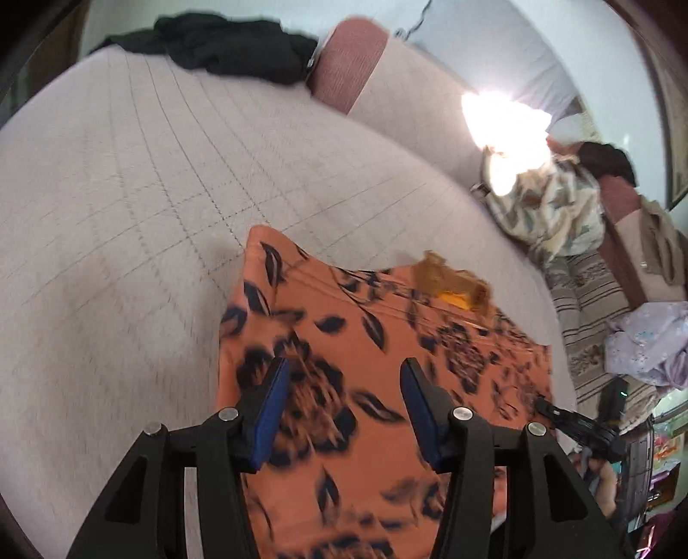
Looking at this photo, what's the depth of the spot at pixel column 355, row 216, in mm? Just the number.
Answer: 284
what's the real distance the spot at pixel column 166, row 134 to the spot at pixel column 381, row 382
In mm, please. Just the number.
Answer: 313
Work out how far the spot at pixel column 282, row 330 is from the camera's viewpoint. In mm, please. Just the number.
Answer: 150
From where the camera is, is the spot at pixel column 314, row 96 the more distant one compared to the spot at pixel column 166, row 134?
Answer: yes
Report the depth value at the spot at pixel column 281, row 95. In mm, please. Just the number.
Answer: 339
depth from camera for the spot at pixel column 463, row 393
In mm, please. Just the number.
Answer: 214
